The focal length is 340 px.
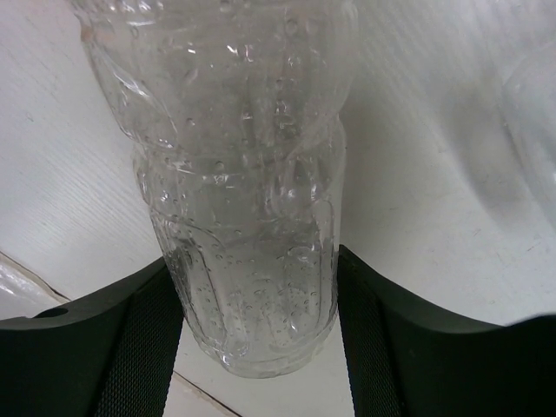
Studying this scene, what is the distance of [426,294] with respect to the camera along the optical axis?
16.6 centimetres

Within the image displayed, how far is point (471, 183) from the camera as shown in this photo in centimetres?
12.5

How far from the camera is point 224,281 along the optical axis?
110mm

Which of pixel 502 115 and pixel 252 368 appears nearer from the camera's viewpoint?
pixel 502 115

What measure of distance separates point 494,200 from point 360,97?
0.212ft

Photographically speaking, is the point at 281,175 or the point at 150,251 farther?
the point at 150,251

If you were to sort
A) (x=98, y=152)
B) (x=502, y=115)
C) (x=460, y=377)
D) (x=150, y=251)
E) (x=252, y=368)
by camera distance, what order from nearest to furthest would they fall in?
(x=460, y=377) → (x=502, y=115) → (x=252, y=368) → (x=98, y=152) → (x=150, y=251)

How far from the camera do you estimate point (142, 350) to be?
0.10 m

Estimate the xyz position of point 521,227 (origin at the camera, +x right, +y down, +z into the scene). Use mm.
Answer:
(95, 5, 131)

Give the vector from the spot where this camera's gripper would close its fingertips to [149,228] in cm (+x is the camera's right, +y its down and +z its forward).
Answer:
(-6.2, -0.9, 3.2)

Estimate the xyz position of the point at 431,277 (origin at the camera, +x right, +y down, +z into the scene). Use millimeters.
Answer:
(71, 30, 158)

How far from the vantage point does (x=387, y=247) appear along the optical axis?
0.15 meters

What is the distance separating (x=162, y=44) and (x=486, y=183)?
117 millimetres

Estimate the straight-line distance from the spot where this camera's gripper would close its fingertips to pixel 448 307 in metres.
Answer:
0.10

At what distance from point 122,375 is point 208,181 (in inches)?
2.13

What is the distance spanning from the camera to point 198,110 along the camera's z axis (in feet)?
0.30

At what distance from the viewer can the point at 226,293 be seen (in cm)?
11.2

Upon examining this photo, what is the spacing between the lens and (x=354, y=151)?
0.13m

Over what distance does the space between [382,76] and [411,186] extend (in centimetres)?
4.4

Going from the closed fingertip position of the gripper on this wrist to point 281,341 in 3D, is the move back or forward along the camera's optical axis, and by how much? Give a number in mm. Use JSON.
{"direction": "back", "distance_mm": 25}

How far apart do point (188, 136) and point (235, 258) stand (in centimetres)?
3.9

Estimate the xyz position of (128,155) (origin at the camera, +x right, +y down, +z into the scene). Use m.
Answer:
(-0.068, -0.026, 0.154)

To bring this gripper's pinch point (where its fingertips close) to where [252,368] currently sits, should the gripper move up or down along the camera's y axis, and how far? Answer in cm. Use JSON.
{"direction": "down", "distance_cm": 4.3}

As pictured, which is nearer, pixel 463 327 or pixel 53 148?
pixel 463 327

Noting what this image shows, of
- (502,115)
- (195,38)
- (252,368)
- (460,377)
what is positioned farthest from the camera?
(252,368)

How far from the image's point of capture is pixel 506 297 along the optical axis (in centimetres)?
15.6

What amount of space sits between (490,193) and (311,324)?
0.08 meters
